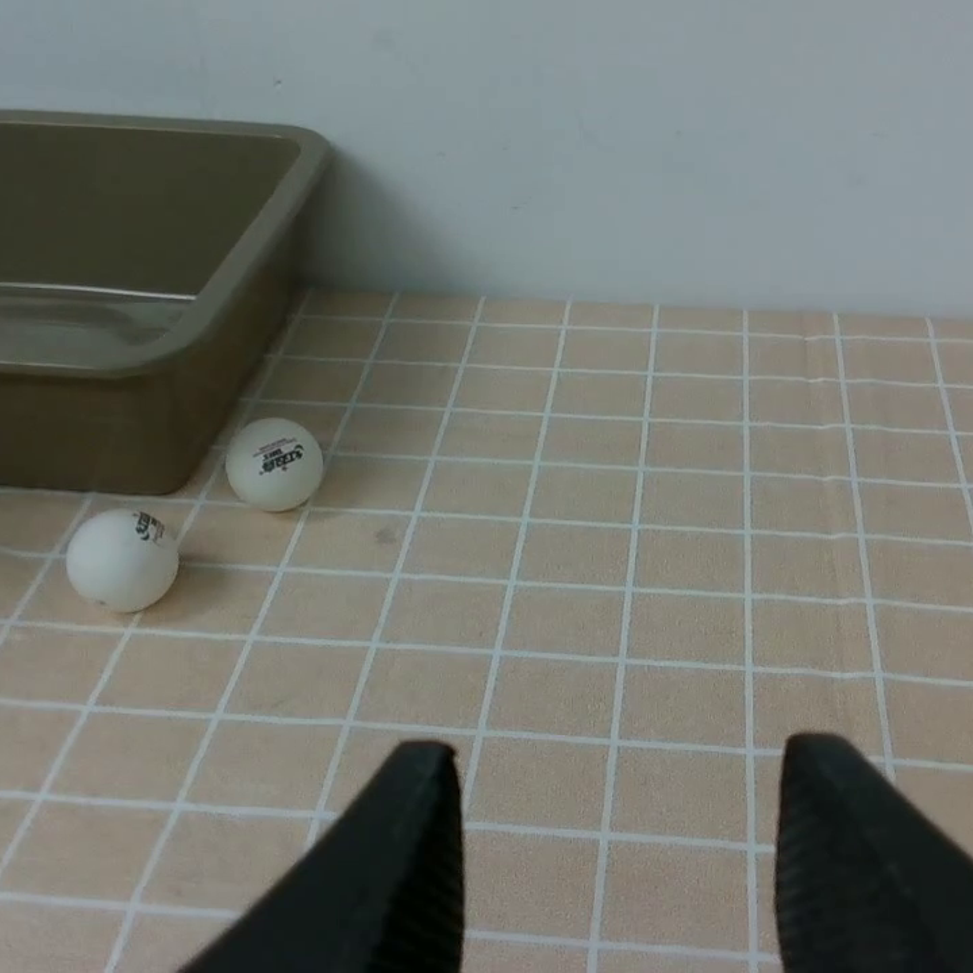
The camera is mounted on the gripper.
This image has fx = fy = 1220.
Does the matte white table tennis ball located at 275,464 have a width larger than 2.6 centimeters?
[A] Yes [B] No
[A]
